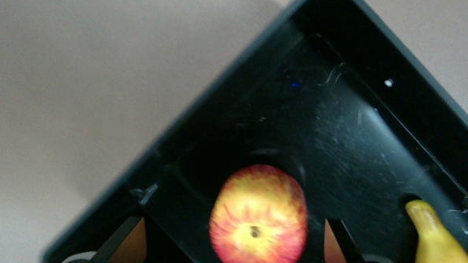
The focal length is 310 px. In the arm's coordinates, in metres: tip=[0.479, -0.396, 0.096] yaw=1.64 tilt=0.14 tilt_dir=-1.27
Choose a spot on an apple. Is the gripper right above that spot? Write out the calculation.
Apple: pixel (260, 213)
Spot straight below the gripper: (244, 212)
Error right in the image ≈ 0.010 m
Error up in the image ≈ -0.001 m
Image right, in the arm's axes = (cos(yaw), sin(yaw)) = (cos(1.64), sin(1.64)) = (-0.069, 0.998)
Image up, in the arm's axes = (-sin(yaw), cos(yaw)) = (-0.998, -0.069)
Move = error right × image right + error up × image up = 0.010 × (-0.069, 0.998) + (-0.001) × (-0.998, -0.069) = (0.000, 0.010) m
Target = tip + move = (0.479, -0.396) + (0.000, 0.010) = (0.479, -0.386) m
Length of the move = √(0.000² + 0.010²) = 0.010 m
Lined up (within 0.02 m)? 0.010 < 0.02, so yes
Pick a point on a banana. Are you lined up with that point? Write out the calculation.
Banana: pixel (442, 255)
Spot straight below the gripper: (244, 212)
Error right in the image ≈ 0.139 m
Error up in the image ≈ -0.047 m
Image right, in the arm's axes = (cos(yaw), sin(yaw)) = (cos(1.64), sin(1.64)) = (-0.069, 0.998)
Image up, in the arm's axes = (-sin(yaw), cos(yaw)) = (-0.998, -0.069)
Move = error right × image right + error up × image up = 0.139 × (-0.069, 0.998) + (-0.047) × (-0.998, -0.069) = (0.037, 0.142) m
Target = tip + move = (0.479, -0.396) + (0.037, 0.142) = (0.516, -0.254) m
Length of the move = √(0.037² + 0.142²) = 0.147 m
Lined up (within 0.02 m)? 0.147 ≥ 0.02, so no
